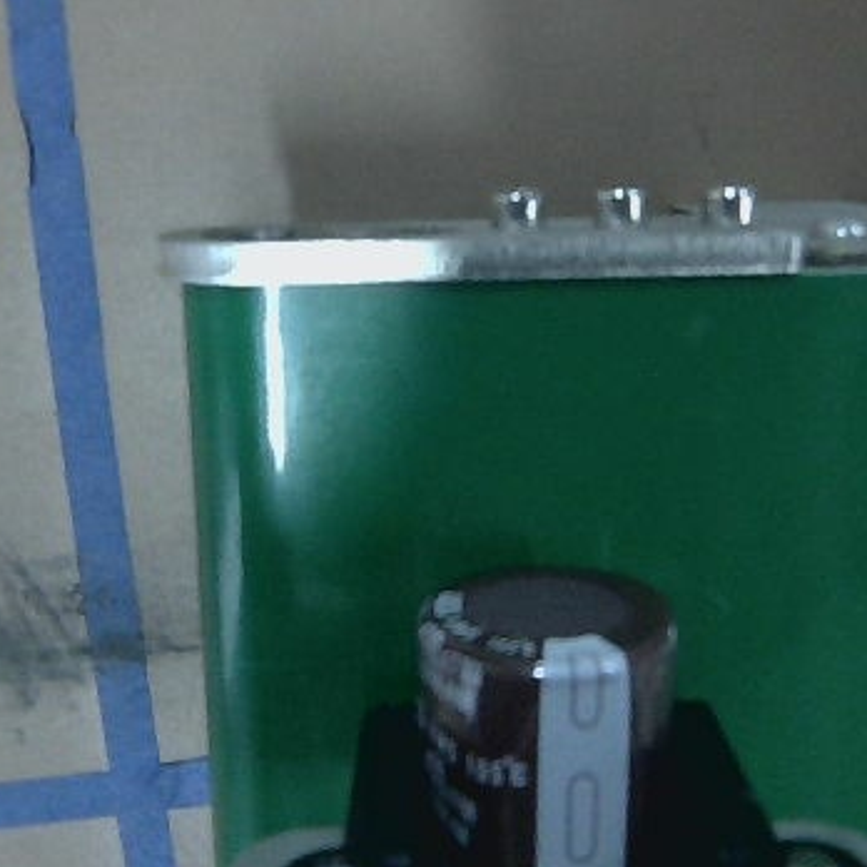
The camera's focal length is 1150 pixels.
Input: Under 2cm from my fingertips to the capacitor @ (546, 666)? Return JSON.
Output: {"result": false}
